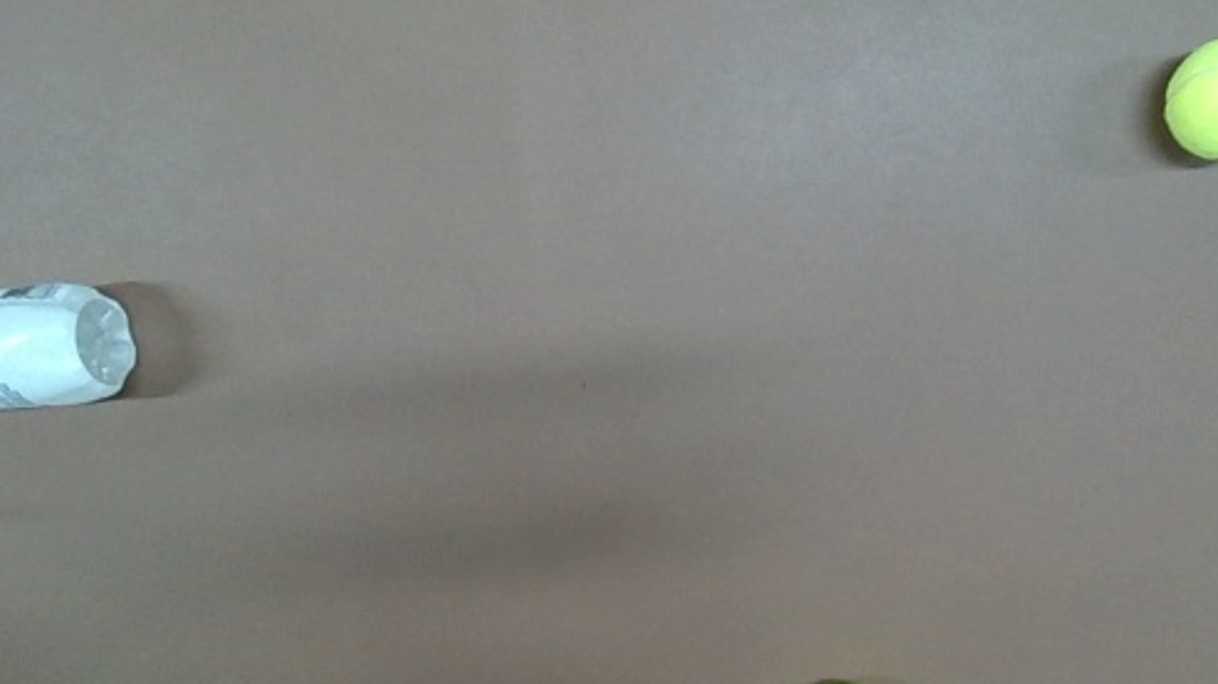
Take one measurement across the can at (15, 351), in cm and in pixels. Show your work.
Real size ≈ 7.0 cm
Edge pixels: (11, 289), (20, 408)
Size in the image = sqrt((20 - 11)^2 + (408 - 289)^2) = 119 px
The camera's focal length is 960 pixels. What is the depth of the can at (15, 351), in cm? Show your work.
Distance = focal length * real size / size in the image = 960 * 7.0 / 119 = 56.5 cm
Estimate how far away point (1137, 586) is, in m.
0.635
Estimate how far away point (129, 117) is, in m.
0.593
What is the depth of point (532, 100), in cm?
57.9
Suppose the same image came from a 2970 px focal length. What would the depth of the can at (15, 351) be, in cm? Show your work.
Distance = focal length * real size / size in the image = 2970 * 7.0 / 119 = 174.7 cm
